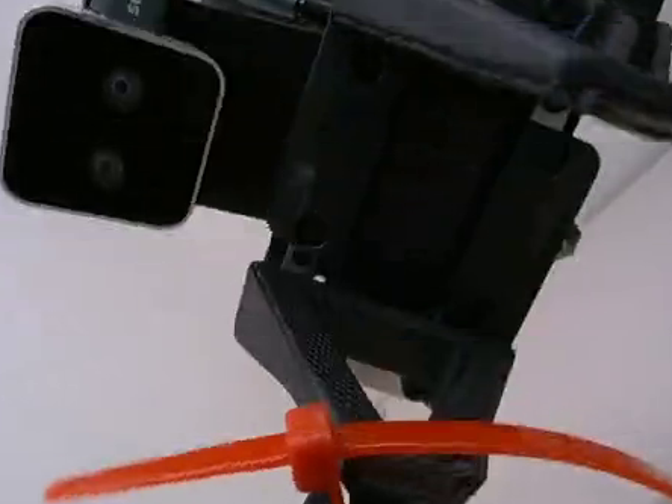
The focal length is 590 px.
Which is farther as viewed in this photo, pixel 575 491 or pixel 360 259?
pixel 575 491

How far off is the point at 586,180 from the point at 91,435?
54.1 centimetres

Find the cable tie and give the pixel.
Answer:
(453, 444)

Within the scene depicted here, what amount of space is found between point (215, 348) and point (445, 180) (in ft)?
2.300

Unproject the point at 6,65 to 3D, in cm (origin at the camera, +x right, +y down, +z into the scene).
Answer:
(-47.5, -26.8, 87.3)

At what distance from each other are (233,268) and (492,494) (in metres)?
0.515

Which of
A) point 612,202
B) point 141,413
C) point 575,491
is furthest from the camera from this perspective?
point 612,202

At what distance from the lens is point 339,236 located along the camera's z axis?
0.142 meters

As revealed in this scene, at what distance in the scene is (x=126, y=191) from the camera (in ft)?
0.444

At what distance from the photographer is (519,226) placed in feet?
0.458

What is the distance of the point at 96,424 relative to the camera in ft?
1.851

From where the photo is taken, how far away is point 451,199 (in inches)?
5.64

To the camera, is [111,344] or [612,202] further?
[612,202]

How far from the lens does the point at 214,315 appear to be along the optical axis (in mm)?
861

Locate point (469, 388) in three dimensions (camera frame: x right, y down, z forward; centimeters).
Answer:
(3.0, 3.1, 13.1)

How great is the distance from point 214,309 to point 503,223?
0.775m

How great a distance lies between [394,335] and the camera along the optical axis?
0.137 m

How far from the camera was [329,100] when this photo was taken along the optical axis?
133mm
